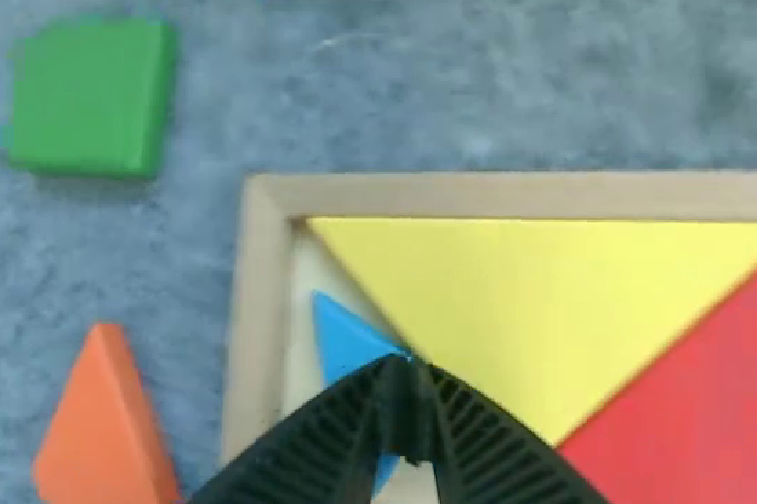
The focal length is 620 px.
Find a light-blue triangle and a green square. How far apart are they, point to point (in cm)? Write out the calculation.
Light-blue triangle: at (344, 332), depth ≈ 12.9 cm
Green square: at (90, 97), depth ≈ 13.9 cm
Gap across the image ≈ 7.8 cm
Depth gap = 13.9 - 12.9 = 1.0 cm
Total distance = √(gap across the image² + depth gap²) = √(7.8² + 1.0²) = 7.9 cm
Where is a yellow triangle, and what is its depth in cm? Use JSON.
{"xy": [545, 300], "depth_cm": 11.8}
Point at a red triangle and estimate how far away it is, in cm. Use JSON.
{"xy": [710, 435], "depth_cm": 11.1}
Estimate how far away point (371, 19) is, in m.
0.14
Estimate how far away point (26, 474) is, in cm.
13.8
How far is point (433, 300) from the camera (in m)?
0.12
